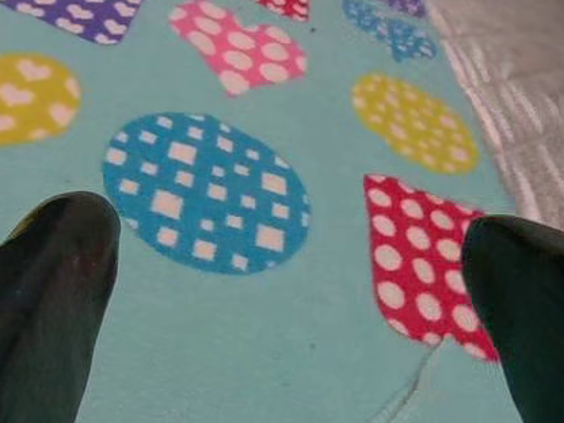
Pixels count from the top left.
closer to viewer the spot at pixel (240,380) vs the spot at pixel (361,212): the spot at pixel (240,380)
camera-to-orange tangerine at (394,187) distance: not in the image
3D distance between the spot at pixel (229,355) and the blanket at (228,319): 2.0 cm
